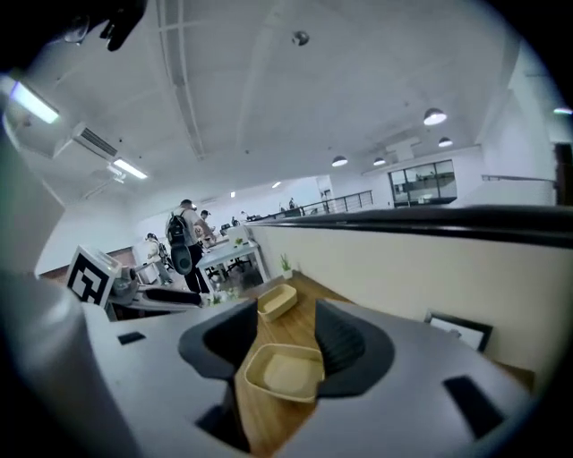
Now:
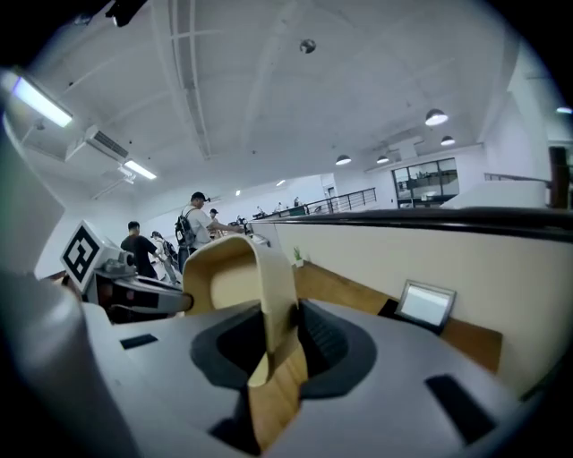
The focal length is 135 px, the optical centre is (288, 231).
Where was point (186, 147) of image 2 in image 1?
[178, 146]
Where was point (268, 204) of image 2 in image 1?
[262, 206]
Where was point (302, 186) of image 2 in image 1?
[298, 188]
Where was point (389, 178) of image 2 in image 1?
[385, 180]
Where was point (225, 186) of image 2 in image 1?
[218, 187]
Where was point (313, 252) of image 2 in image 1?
[304, 261]
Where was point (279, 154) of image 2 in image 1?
[274, 155]
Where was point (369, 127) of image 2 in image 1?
[366, 128]
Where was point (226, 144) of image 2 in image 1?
[219, 144]
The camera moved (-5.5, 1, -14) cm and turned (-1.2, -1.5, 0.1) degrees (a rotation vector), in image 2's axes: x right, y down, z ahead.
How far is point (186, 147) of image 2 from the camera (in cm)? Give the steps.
In image 1: (178, 146)
Lens distortion: too large to triangulate
Estimated depth ≈ 255.7 cm
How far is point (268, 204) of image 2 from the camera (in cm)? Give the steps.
In image 1: (262, 206)
Lens distortion: small
Corrected for the turn = (262, 206) rotated by (1.2, 1.5, -0.1) degrees = (266, 203)
Parallax in x = 266 − 268 = -2 px, too small to triangulate
Estimated depth ≈ 501.1 cm
